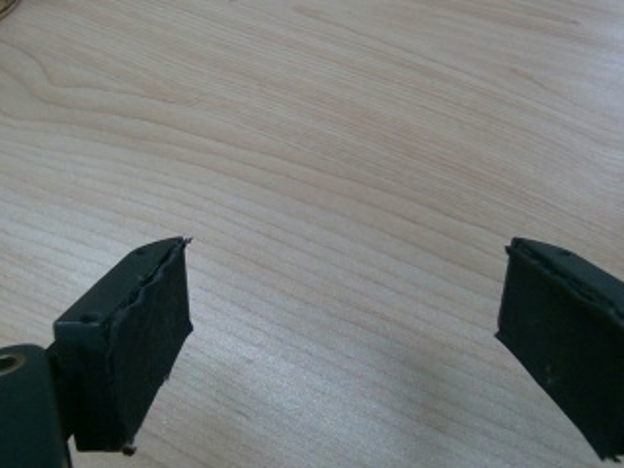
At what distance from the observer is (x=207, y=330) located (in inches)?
5.21

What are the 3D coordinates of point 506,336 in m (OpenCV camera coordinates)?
(0.043, 0.023, 0.093)

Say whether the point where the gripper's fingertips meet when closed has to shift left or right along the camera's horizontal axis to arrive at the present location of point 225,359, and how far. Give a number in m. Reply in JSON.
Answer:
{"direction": "left", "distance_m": 0.034}

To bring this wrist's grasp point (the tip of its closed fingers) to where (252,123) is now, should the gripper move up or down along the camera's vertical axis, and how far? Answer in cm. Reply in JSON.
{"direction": "up", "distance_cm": 5.4}

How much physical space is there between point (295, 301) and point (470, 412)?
0.06 meters

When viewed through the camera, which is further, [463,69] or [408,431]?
[463,69]

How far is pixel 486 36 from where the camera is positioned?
0.721 feet

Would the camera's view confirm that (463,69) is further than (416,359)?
Yes

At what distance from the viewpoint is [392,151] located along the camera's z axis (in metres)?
0.17

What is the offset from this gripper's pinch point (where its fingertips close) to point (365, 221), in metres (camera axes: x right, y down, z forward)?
(0.012, -0.011, 0.043)

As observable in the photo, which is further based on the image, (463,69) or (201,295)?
(463,69)

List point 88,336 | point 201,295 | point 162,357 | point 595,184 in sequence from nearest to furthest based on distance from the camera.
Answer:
1. point 88,336
2. point 162,357
3. point 201,295
4. point 595,184

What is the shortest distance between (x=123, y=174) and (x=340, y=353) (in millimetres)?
107

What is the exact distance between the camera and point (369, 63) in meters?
0.20

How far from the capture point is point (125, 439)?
0.07 m

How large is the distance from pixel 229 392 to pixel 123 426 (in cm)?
5.8

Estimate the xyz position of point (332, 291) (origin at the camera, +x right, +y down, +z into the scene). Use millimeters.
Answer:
(7, 19, 141)

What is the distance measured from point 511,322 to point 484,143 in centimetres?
10.9

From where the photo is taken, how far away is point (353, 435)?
0.386ft

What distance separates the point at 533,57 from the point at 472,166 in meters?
0.09

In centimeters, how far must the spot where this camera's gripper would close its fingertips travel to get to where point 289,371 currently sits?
4.0

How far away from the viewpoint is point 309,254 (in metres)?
0.15

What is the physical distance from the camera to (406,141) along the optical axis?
0.18m

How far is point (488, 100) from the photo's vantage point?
0.19 meters

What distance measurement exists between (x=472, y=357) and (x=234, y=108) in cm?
13.7

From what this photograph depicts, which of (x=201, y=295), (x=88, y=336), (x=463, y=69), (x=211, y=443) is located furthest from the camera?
(x=463, y=69)

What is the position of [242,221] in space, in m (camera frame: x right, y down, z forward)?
(-0.025, -0.005, 0.154)
